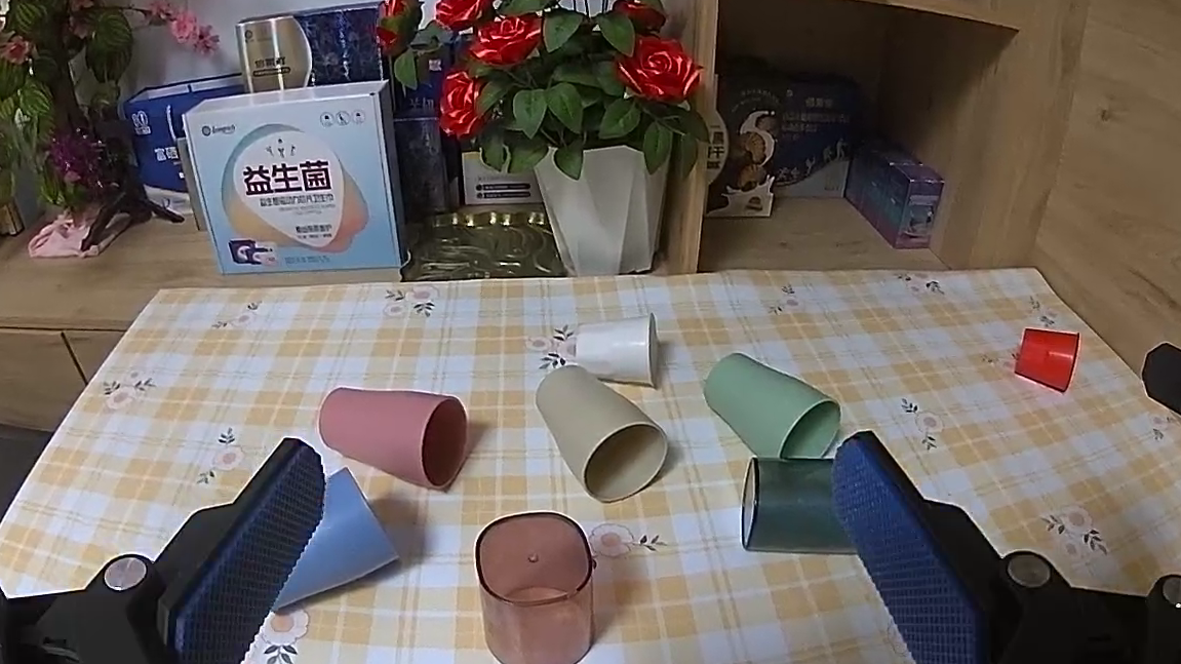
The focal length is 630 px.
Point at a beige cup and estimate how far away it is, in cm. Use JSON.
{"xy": [581, 417], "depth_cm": 45.1}
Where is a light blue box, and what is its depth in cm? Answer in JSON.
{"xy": [297, 171], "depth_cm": 73.2}
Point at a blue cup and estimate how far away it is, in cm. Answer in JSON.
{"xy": [348, 546], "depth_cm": 34.8}
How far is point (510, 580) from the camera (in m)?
0.326
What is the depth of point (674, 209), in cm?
74.8
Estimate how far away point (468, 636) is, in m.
0.346
